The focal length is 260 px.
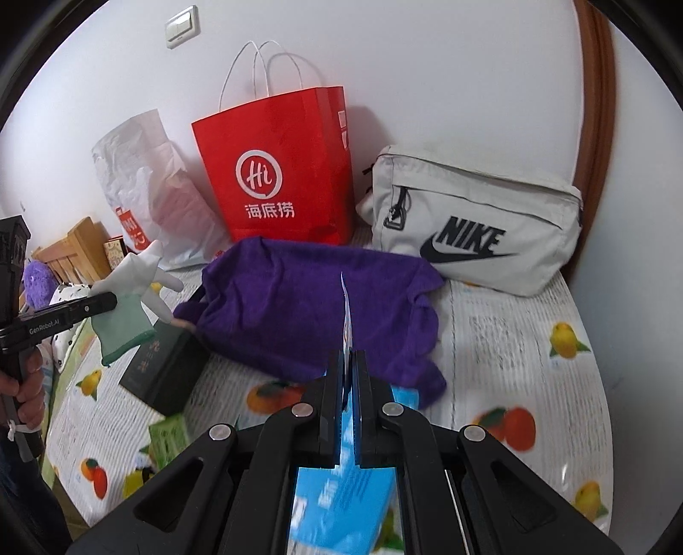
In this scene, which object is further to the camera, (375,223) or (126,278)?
(375,223)

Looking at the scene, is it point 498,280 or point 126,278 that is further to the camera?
point 498,280

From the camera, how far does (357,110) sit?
38.3cm

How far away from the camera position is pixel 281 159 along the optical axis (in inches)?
13.28

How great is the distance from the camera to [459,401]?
24.5 cm

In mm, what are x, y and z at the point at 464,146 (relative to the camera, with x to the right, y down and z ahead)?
(213, -262, 392)

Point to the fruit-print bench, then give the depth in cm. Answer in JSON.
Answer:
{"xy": [512, 342], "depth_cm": 28.7}

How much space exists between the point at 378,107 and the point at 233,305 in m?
0.410

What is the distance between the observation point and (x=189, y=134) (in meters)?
0.428

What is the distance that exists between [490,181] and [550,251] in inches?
5.20

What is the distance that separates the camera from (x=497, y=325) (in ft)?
1.010

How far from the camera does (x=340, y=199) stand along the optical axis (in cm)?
40.6

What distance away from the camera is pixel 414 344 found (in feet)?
0.883

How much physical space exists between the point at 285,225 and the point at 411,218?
0.667 ft

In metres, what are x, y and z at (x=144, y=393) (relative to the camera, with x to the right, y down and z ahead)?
(-0.226, 0.115, 0.212)

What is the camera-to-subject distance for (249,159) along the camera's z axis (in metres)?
0.345

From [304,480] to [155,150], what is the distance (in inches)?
19.75

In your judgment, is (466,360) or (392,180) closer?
(466,360)
